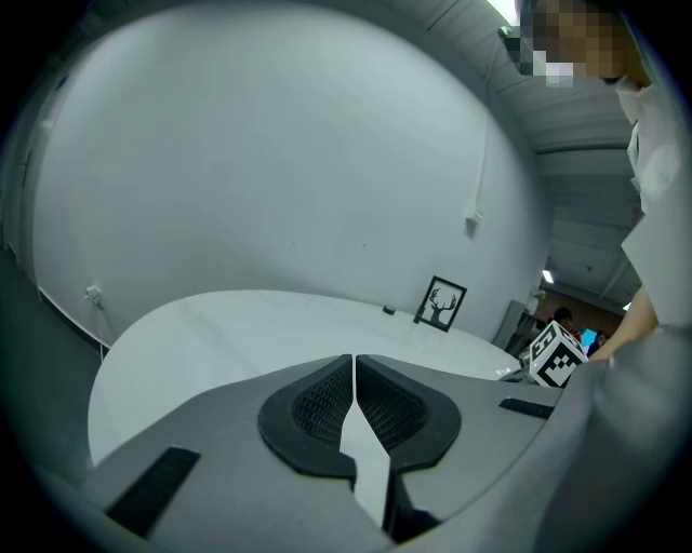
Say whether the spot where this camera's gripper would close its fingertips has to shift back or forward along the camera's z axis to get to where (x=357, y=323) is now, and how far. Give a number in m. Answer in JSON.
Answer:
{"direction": "forward", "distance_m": 0.339}

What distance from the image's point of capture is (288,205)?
48.6cm

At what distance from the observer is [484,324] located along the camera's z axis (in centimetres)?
103.5

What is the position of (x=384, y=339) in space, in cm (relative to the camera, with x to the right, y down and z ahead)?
(9.2, 16.9, 41.0)

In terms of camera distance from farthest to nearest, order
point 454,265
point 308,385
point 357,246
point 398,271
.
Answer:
1. point 454,265
2. point 398,271
3. point 357,246
4. point 308,385

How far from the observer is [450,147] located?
1.931 feet

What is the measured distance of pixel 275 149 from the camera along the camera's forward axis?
1.384 ft

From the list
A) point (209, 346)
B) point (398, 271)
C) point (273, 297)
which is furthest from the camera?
point (398, 271)

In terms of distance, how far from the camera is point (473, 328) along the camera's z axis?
982 millimetres

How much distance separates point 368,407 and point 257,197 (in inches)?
22.76

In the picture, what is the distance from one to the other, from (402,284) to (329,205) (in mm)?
438

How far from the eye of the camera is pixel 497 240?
0.85 meters

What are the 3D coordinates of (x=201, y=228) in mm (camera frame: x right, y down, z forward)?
(-480, -155, 413)

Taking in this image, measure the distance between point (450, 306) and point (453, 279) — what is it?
0.24m

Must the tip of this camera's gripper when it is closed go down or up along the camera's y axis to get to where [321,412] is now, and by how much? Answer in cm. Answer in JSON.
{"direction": "down", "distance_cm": 1.8}

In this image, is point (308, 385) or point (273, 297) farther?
point (273, 297)

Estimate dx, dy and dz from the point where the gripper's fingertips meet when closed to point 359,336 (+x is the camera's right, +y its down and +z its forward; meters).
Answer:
(0.016, 0.095, 0.276)

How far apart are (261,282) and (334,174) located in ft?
1.46

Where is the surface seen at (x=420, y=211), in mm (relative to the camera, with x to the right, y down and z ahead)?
(294, -272, 627)

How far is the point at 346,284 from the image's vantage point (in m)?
0.61

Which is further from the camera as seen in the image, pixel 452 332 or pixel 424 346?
pixel 452 332

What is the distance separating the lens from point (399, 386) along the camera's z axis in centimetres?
6.7

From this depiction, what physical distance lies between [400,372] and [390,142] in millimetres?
731

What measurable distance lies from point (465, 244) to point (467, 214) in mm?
159

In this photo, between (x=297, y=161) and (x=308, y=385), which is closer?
(x=308, y=385)

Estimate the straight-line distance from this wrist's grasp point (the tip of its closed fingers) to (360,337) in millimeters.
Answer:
290

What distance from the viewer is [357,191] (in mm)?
537
